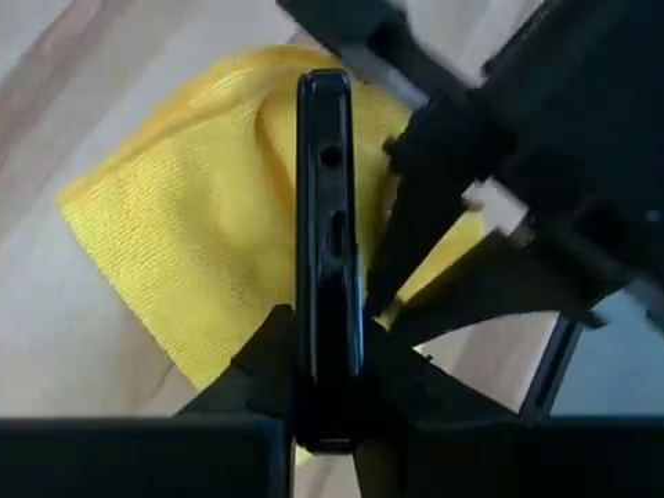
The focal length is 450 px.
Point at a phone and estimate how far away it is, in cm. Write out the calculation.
Location: (325, 237)
Edge pixels: (327, 453), (332, 70)
Apparent span = sqrt((332 - 327)**2 + (453 - 70)**2) = 383 px
True span ~ 7.0 cm
Distance = focal length * true span / apparent span = 450 * 7.0 / 383 = 8.2 cm
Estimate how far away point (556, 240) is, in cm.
11.0
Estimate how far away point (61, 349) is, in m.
0.184
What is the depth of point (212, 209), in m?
0.131
